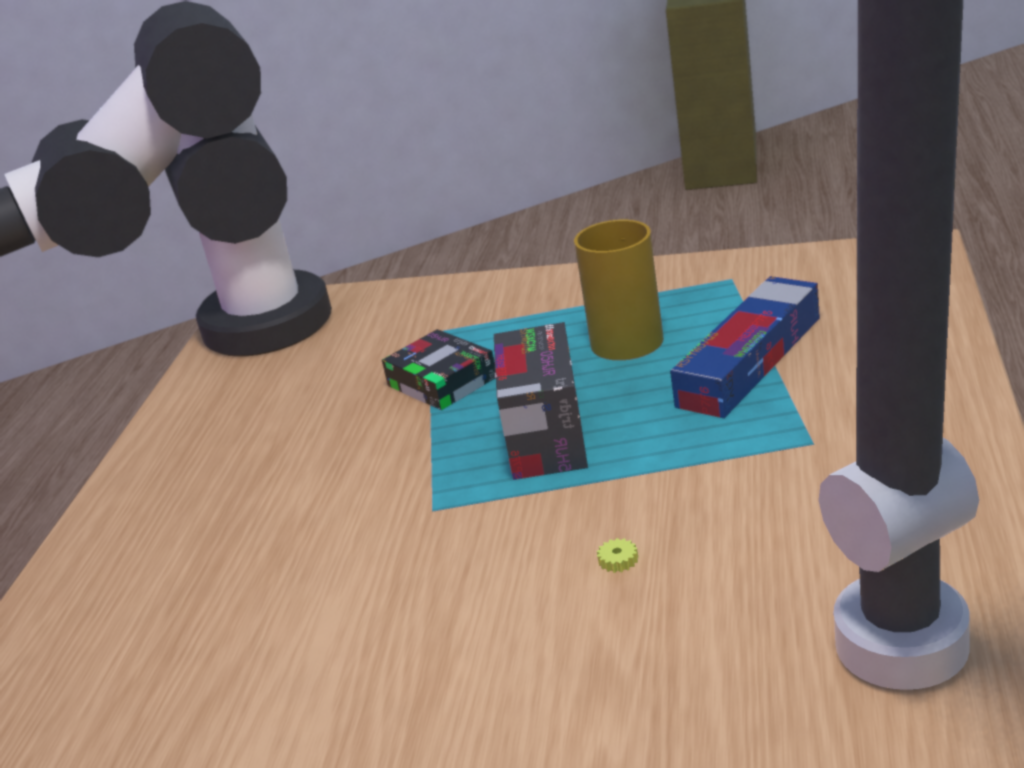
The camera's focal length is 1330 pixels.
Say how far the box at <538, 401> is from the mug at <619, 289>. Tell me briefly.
approx 19.2 cm
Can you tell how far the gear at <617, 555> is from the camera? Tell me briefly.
Approximately 98.9 cm.
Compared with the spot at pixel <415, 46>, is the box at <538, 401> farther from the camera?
no
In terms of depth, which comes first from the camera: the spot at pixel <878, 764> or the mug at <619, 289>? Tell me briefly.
It's the spot at pixel <878, 764>.
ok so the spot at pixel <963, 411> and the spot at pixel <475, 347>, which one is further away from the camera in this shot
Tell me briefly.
Looks like the spot at pixel <475, 347>.
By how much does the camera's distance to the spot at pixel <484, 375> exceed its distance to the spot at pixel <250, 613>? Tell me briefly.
Approximately 24.0 cm.
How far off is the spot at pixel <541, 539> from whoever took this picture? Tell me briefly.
103.7 cm or so.
